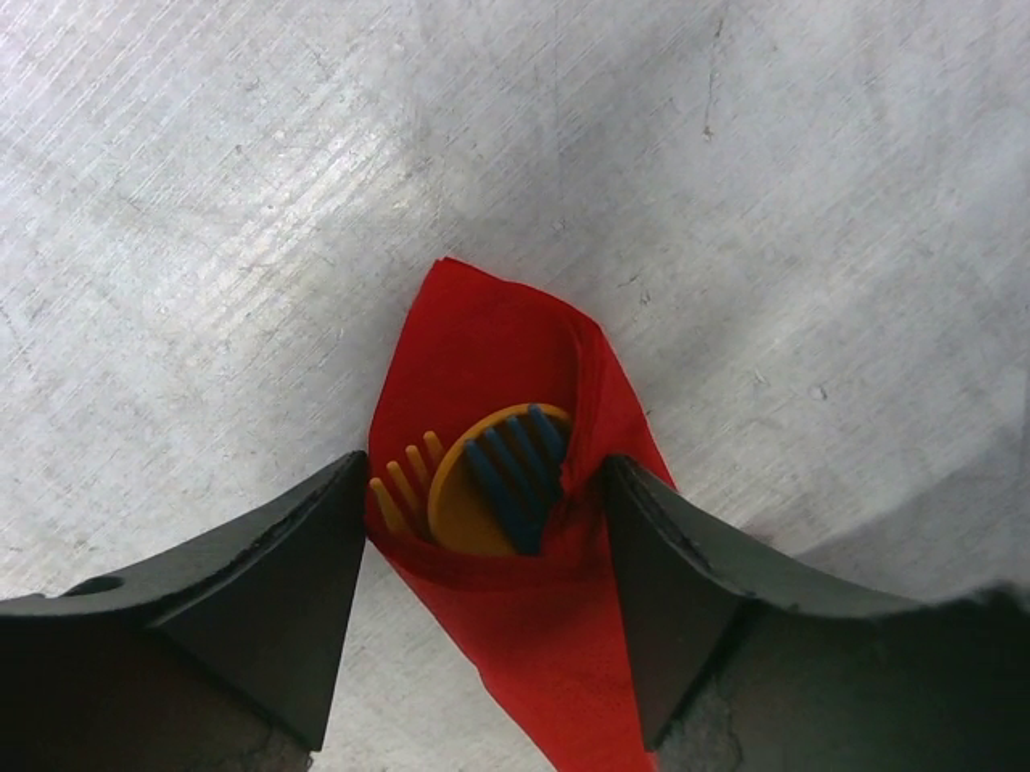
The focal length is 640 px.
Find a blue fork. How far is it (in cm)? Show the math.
Pixel: (523, 489)
Endpoints: (490, 502), (561, 464)
Apparent span = sqrt((561 - 490)**2 + (502 - 464)**2) = 81 px
Physical span ~ 1.8 cm
Distance = focal length * physical span / apparent span = 640 * 1.8 / 81 = 14.2 cm
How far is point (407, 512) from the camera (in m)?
0.14
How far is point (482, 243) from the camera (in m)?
0.14
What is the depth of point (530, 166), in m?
0.13
